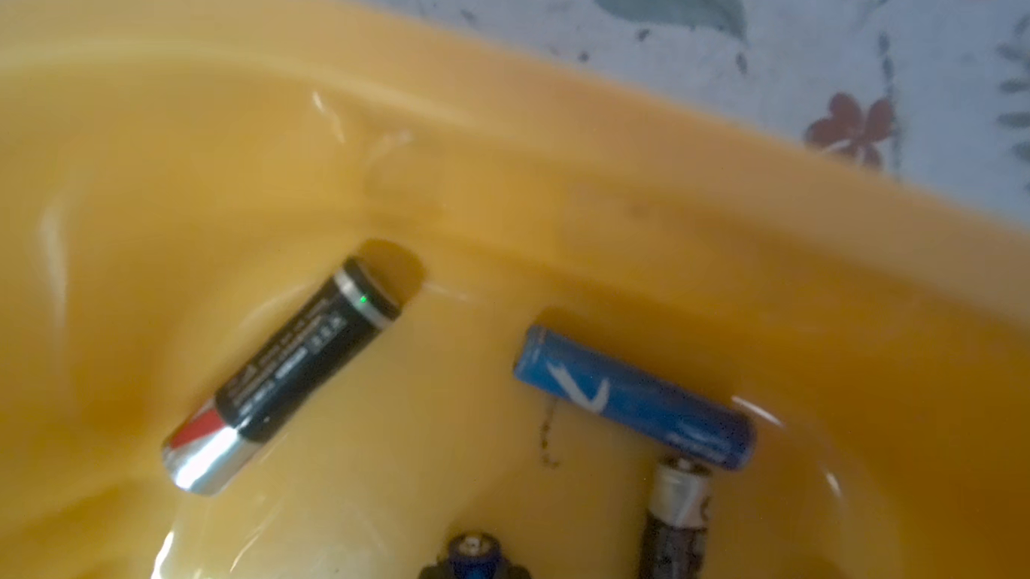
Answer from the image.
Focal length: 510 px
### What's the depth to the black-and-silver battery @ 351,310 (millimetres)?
88mm or so.

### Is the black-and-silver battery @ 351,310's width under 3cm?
yes

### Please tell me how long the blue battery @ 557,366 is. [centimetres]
It's about 4.4cm long.

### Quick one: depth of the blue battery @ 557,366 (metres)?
Roughly 0.091m from the viewpoint.

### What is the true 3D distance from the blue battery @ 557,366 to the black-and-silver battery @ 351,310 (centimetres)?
3.8cm or so.

